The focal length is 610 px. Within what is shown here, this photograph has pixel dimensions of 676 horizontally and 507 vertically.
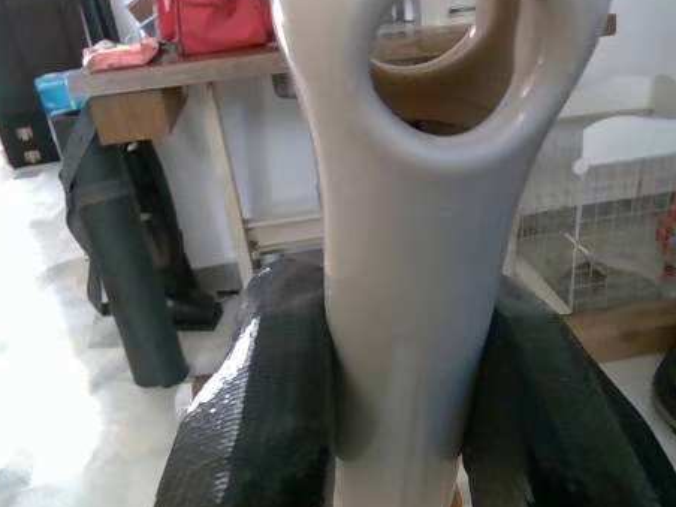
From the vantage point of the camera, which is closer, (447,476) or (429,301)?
(429,301)

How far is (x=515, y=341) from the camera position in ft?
0.239

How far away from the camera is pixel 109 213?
1.162 meters

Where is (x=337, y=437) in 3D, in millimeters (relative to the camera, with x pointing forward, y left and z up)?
(85, 0, -26)

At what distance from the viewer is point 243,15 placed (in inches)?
41.71

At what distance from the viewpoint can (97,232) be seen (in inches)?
46.09

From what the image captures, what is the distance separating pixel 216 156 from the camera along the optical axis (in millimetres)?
1277

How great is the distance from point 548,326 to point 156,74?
1034mm

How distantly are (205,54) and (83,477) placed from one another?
797 millimetres

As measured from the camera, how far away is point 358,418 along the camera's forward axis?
0.079 meters

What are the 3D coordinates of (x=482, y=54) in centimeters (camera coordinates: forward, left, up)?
(6.6, -1.6, 2.2)

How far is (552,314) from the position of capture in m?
0.077

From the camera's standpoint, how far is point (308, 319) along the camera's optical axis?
2.84 inches

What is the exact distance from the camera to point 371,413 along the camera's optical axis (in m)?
0.078

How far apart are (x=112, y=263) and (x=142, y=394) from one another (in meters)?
0.311

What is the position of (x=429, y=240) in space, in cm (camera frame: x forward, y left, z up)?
(6.1, -0.9, 0.1)

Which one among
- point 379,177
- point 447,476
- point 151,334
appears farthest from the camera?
point 151,334

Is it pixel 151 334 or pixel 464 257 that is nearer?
pixel 464 257

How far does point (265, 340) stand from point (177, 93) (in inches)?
44.84

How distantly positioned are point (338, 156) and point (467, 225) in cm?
1.5

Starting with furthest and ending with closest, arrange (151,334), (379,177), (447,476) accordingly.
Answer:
(151,334) → (447,476) → (379,177)

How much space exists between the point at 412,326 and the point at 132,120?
1055 millimetres

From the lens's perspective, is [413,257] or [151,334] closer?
[413,257]
